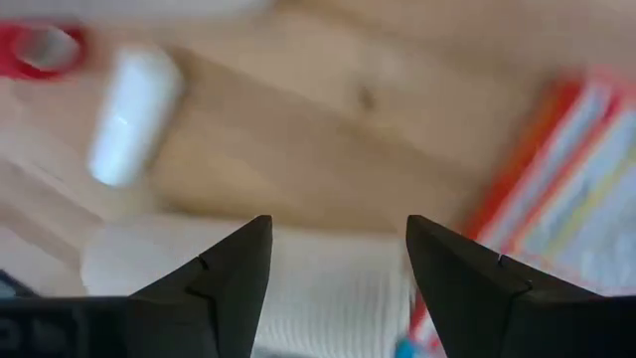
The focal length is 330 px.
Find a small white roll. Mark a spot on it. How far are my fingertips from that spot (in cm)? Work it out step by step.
Where the fingertips would meet: pixel (347, 234), depth ≈ 10.9 cm
Small white roll: pixel (146, 83), depth ≈ 14.8 cm
Ahead = object depth - fingertip depth = 14.8 - 10.9 = 3.9 cm
Right of the fingertips ≈ -8.9 cm
Down from the fingertips ≈ -6.2 cm
Total distance = sqrt(ahead^2 + right^2 + down^2) = sqrt(3.9^2 + (-8.9)^2 + (-6.2)^2) = 11.5 cm
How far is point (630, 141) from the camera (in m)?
0.089
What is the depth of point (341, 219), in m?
0.155
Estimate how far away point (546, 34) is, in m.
0.103
